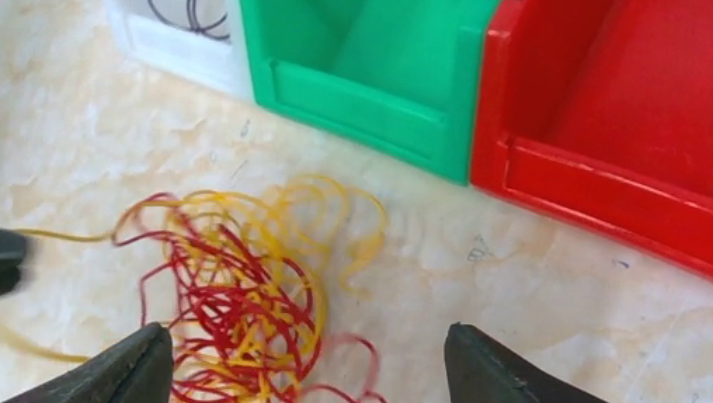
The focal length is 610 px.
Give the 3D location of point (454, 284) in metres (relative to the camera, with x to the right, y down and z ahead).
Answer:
(0.043, 0.037, 0.271)

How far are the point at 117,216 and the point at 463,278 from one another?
0.225 m

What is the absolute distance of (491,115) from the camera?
225 millimetres

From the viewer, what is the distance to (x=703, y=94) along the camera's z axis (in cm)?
24.9

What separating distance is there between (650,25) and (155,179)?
275 millimetres

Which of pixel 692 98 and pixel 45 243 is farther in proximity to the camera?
pixel 45 243

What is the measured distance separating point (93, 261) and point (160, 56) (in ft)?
0.439

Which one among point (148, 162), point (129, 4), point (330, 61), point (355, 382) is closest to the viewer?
point (355, 382)

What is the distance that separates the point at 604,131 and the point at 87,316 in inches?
11.92

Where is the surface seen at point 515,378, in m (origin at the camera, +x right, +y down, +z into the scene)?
(0.027, 0.031, 0.104)

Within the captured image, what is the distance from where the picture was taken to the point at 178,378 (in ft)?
1.038

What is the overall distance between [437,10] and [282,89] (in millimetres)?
89

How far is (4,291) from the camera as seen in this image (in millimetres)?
163

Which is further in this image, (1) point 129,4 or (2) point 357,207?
(1) point 129,4

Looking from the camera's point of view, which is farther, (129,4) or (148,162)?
(148,162)

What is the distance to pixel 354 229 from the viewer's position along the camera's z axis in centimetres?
30.0

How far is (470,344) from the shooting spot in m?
0.128

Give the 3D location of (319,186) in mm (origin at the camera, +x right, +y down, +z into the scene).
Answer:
(-20, -7, 316)

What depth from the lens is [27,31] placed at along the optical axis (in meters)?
0.479

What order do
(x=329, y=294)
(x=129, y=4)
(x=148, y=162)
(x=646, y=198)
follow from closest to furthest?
(x=646, y=198) < (x=329, y=294) < (x=129, y=4) < (x=148, y=162)

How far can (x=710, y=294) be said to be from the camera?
22.8 cm

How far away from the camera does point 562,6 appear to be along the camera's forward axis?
0.228 metres

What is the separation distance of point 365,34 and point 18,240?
21.5 centimetres
